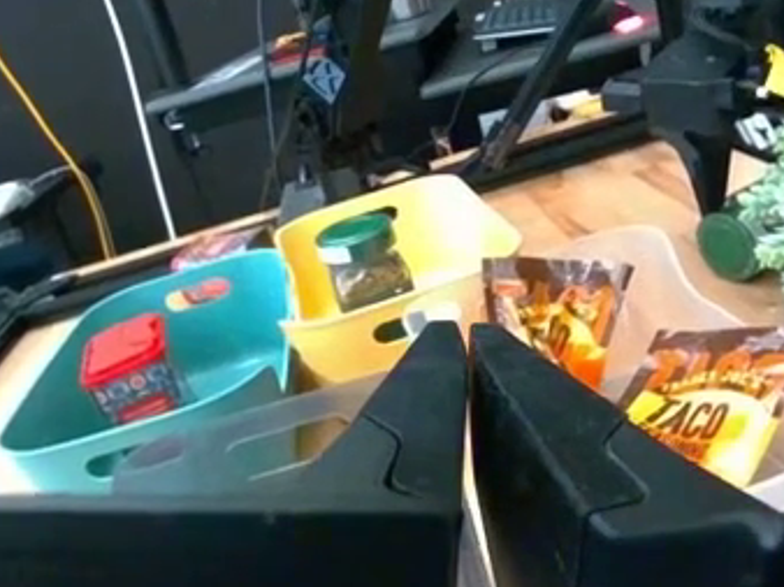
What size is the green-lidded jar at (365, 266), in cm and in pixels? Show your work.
True size ≈ 5.0 cm
Endpoints: (347, 218), (378, 301)
Size in the image = sqrt((378 - 347)^2 + (301 - 218)^2) = 89 px
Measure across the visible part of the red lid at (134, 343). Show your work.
True size ≈ 4.7 cm
Endpoints: (82, 367), (163, 331)
Size in the image = sqrt((163 - 82)^2 + (367 - 331)^2) = 89 px
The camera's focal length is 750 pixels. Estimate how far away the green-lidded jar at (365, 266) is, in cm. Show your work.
Distance = focal length * true size / size in the image = 750 * 5.0 / 89 = 42.1 cm
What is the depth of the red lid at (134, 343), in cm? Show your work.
Distance = focal length * true size / size in the image = 750 * 4.7 / 89 = 39.6 cm
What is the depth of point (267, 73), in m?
1.086
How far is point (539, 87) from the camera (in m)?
0.739
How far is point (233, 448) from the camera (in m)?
0.334
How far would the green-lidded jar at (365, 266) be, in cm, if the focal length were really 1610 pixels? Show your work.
Distance = focal length * true size / size in the image = 1610 * 5.0 / 89 = 90.4 cm
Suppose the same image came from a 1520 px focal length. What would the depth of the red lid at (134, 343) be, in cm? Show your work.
Distance = focal length * true size / size in the image = 1520 * 4.7 / 89 = 80.3 cm
